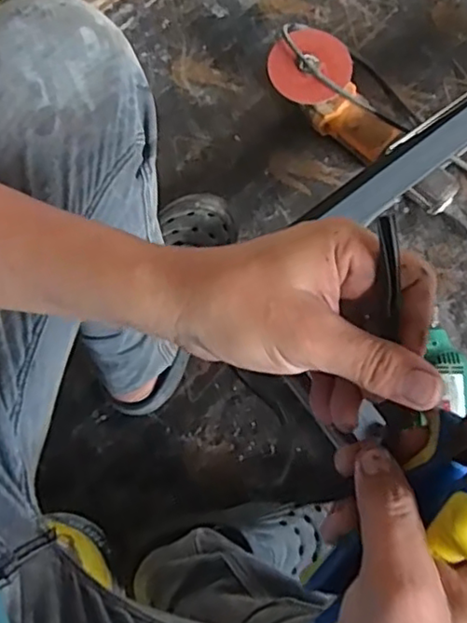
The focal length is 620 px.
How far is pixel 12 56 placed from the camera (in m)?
0.353

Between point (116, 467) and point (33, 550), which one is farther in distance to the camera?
point (116, 467)

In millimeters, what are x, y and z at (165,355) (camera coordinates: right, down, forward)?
(-71, 43, 691)

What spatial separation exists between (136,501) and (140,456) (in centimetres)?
4.8

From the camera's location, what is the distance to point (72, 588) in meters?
0.455

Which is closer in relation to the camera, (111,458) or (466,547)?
(466,547)

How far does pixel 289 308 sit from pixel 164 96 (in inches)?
26.58

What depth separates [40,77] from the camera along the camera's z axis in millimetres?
358

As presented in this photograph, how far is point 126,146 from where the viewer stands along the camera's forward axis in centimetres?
41.6

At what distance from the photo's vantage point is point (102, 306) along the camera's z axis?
0.282 m

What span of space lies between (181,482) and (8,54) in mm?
538

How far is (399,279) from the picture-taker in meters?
0.265

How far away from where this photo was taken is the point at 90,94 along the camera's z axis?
14.70 inches

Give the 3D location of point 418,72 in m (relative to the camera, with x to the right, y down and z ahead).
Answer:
(0.262, -0.341, 0.829)

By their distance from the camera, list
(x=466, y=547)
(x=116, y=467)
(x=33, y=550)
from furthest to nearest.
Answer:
(x=116, y=467) → (x=33, y=550) → (x=466, y=547)

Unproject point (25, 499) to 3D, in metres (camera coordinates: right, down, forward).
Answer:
(-0.140, 0.125, 0.466)

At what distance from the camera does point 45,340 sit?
1.462 ft

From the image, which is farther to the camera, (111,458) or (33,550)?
(111,458)

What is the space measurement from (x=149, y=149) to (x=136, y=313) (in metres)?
0.216

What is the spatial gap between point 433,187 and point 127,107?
466mm

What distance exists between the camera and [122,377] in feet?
2.251

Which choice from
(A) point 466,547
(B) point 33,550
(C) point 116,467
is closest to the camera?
(A) point 466,547
